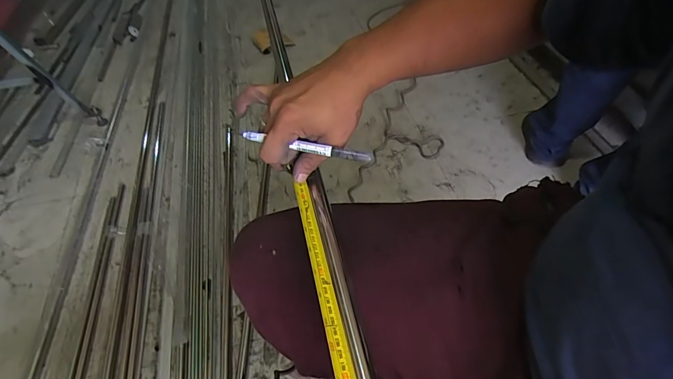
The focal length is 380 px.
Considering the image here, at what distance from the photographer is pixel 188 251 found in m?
1.096

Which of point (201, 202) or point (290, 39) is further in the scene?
point (290, 39)

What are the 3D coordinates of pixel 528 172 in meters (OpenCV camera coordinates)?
(0.620, -0.056, 1.235)

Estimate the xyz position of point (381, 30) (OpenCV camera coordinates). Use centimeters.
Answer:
(4.7, -16.7, 40.2)

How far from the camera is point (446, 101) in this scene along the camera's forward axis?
1.405 metres

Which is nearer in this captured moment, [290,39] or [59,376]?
[59,376]

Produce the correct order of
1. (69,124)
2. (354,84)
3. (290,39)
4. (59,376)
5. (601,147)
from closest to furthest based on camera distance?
(354,84), (59,376), (601,147), (69,124), (290,39)

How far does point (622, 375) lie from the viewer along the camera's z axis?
0.223 metres

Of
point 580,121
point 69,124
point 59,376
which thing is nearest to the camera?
point 59,376

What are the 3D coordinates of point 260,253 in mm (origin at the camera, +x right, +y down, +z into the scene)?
(-86, 71, 428)

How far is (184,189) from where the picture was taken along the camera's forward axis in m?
1.232

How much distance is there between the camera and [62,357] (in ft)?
2.975

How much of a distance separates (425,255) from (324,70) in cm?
22.1

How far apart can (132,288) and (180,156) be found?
0.480 m

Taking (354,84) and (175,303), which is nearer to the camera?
(354,84)

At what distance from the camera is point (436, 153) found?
1309 millimetres

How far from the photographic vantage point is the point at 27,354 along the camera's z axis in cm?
90.2

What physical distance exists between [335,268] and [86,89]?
1647mm

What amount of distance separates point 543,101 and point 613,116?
0.257 metres

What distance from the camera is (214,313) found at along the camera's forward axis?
982mm

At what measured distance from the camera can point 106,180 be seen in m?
1.255

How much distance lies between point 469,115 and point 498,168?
27.5 cm

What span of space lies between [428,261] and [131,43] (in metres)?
1.910
